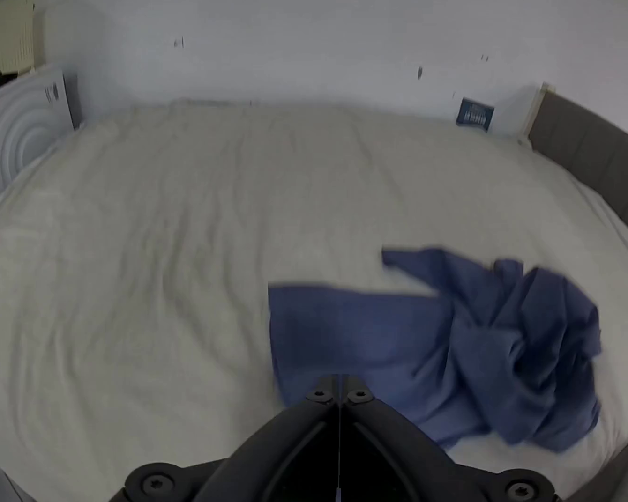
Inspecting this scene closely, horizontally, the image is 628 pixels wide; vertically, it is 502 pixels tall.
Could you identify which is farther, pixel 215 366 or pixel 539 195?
pixel 539 195

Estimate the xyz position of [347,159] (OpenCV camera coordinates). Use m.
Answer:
(0.063, -0.182, 0.508)

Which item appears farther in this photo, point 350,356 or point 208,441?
point 350,356

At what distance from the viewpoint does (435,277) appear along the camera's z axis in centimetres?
29.5

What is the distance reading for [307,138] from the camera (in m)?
0.585

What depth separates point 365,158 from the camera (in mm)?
522

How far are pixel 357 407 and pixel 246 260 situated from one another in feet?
0.815

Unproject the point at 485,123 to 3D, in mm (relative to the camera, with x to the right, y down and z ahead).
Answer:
(775, -607, 975)

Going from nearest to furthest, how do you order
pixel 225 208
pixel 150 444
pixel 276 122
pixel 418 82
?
pixel 150 444, pixel 225 208, pixel 276 122, pixel 418 82

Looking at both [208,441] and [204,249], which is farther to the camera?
[204,249]

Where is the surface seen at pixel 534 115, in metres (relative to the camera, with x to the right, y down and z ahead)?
(0.978, -0.639, 0.827)

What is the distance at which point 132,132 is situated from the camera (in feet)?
2.045

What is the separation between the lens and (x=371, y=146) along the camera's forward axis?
576 millimetres

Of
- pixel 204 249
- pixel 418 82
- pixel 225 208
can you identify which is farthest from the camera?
pixel 418 82

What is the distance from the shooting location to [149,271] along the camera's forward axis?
0.925ft

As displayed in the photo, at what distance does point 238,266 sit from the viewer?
0.972ft

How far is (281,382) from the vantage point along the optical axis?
0.205 metres

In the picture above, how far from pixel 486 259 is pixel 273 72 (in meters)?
1.004

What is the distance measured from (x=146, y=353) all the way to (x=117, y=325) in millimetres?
54

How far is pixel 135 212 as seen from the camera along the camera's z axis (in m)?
0.358

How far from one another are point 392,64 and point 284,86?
1.442 feet

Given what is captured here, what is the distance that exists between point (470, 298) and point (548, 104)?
1.168 meters

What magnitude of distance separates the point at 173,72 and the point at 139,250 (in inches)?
39.73
